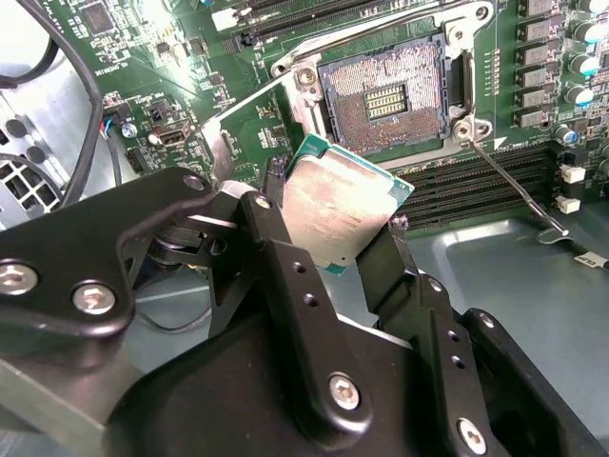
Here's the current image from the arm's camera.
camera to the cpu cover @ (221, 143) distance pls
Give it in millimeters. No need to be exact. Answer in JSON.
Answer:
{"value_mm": 148}
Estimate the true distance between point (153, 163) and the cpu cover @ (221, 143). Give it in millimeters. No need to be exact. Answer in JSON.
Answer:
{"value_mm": 83}
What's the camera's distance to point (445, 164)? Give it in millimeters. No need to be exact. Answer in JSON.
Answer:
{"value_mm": 210}
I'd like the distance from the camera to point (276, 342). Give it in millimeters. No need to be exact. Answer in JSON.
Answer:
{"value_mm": 76}
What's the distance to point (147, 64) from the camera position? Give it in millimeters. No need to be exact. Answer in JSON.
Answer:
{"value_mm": 182}
